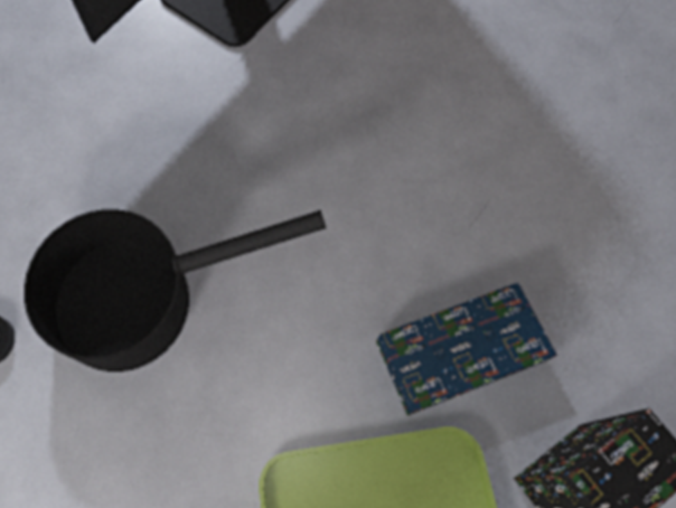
Query: What depth does the camera see the pot @ [125, 284] at? Give it in cm. A rough figure will do.
Result: As far as I can tell, the pot @ [125, 284] is 80 cm from the camera.
Query: Find the depth of the box @ [463, 348]. Give it in cm. A rough figure will do.
Result: The estimated depth of the box @ [463, 348] from the camera is 77 cm.
Query: Tell me how much more distant the spot at [449, 158] is than the spot at [268, 465]. Give it in cm. A rough figure will do.
Result: The extra depth of the spot at [449, 158] over the spot at [268, 465] is 15 cm.
Query: At what distance from the camera does the spot at [367, 442] appear? Give it in cm. A rough figure will do.
Result: The z-distance from the camera to the spot at [367, 442] is 75 cm.
Query: What's the range from the camera to the spot at [152, 103]? Give it in cm. A rough figure will do.
Result: The spot at [152, 103] sits 89 cm from the camera.
Query: What depth does the camera see the spot at [505, 355] at? Give it in cm. A rough figure will do.
Result: The depth at the spot at [505, 355] is 77 cm.
Query: I want to know how far the spot at [219, 254] is from the camera. Give it in cm. A rough figure will do.
Result: From the lens, the spot at [219, 254] is about 72 cm away.
Query: Distance of the pot @ [125, 284] relative to the box @ [463, 348]? Give it in cm. A rough figure will do.
Result: In the real scene, the box @ [463, 348] and the pot @ [125, 284] are separated by 40 cm, point to point.
